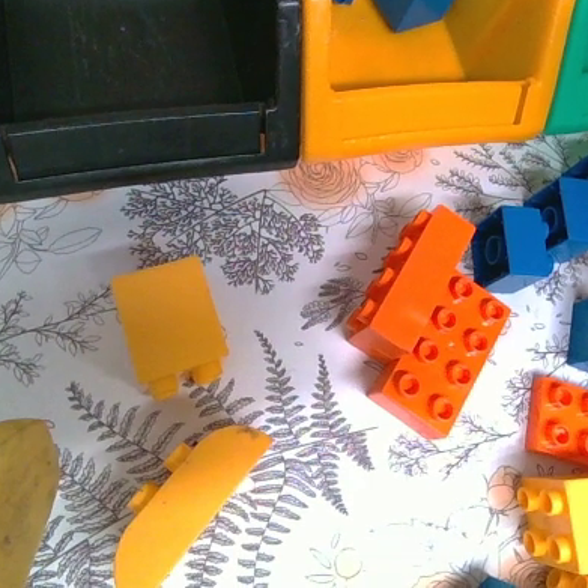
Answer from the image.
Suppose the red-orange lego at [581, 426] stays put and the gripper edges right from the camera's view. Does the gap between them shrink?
yes
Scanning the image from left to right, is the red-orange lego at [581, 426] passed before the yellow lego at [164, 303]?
no
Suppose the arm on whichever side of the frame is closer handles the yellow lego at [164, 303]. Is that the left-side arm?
yes
